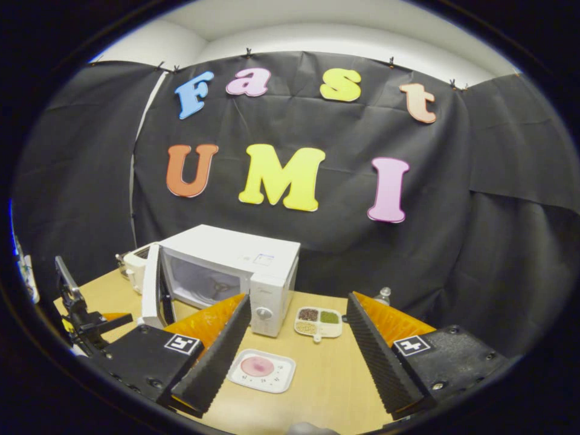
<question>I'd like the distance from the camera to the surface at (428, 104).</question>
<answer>0.602 m</answer>
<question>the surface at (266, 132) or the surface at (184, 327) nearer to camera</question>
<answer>The surface at (184, 327)</answer>
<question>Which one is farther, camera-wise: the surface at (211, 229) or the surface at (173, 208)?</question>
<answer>The surface at (173, 208)</answer>
